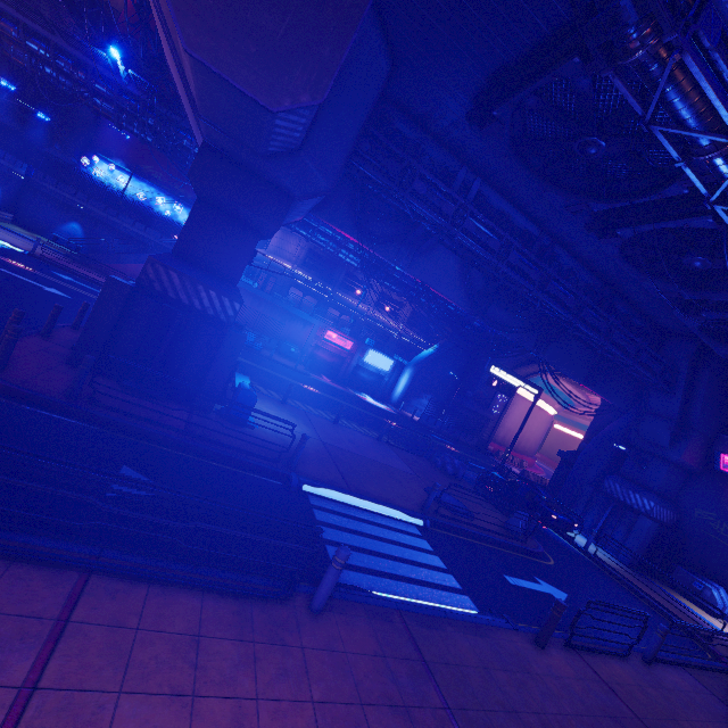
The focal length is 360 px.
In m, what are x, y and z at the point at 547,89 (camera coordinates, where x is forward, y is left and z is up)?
(9.34, -4.71, 7.05)

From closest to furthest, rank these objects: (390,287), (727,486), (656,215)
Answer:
(656,215), (727,486), (390,287)

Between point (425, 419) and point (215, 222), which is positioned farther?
point (425, 419)

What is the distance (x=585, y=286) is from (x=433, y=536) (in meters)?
15.8

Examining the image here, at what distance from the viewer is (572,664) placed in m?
7.79

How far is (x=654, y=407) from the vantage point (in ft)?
69.7

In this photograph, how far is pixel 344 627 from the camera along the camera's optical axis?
5.70 meters

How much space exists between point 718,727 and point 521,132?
15.8m

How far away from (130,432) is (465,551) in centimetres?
1010

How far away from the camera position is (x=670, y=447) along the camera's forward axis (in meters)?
20.5

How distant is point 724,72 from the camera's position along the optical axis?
5801 mm

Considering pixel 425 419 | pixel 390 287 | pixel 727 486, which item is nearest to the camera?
pixel 727 486

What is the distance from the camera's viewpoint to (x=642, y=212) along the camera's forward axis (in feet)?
38.8

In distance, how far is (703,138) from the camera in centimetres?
650

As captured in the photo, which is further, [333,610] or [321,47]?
[321,47]

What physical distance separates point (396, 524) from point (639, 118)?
11215 mm

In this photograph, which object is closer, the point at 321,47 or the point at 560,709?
the point at 560,709

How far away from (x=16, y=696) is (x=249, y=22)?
986cm

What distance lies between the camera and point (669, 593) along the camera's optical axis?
1809cm

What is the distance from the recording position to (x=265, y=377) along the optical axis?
73.7 ft

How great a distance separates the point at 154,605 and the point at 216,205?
35.1ft

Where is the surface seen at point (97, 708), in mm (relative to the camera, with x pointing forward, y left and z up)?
(3326, 2437, -3144)

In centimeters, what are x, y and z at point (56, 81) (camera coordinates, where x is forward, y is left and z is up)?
(2339, 1977, 1816)
